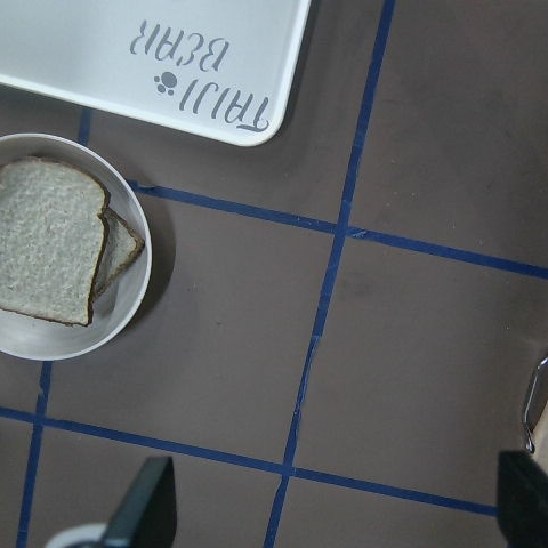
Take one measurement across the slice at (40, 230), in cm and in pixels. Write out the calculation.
Physical size ≈ 13.3 cm
Opposite edges: (23, 313), (55, 161)
Apparent size = √((55 - 23)² + (313 - 161)²) = 155 px
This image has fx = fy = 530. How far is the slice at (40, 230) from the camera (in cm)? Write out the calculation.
Distance = focal length × physical size / apparent size = 530 × 13.3 / 155 = 45.5 cm
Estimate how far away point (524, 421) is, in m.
0.502
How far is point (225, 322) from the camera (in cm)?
50.0
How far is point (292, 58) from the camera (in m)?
0.459
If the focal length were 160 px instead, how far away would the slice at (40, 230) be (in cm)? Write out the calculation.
Distance = focal length × physical size / apparent size = 160 × 13.3 / 155 = 13.7 cm
